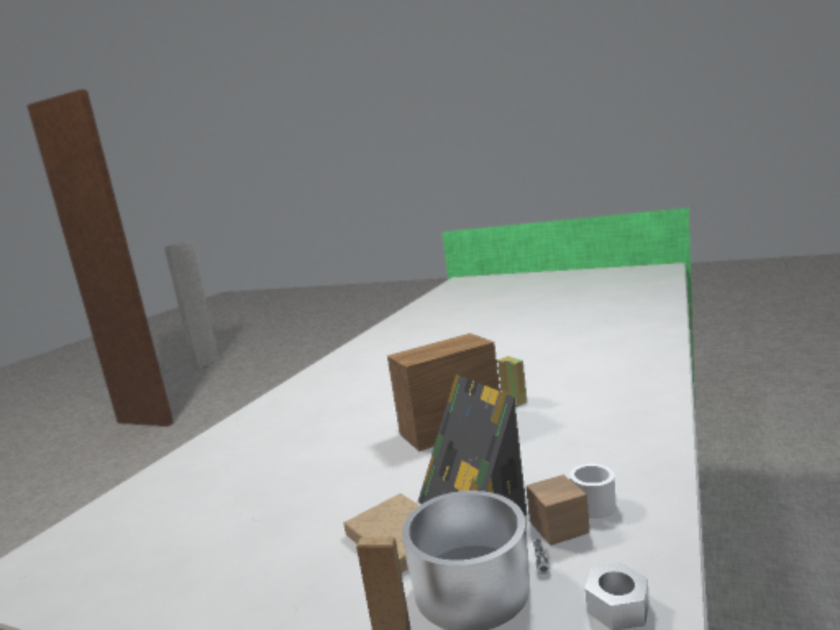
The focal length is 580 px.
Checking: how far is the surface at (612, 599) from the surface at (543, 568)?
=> 6 cm.
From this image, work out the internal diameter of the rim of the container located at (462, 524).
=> 7 cm.
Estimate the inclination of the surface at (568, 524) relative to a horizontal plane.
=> 90°.
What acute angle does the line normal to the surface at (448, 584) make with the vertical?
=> 89°.
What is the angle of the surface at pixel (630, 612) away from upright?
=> 0°.
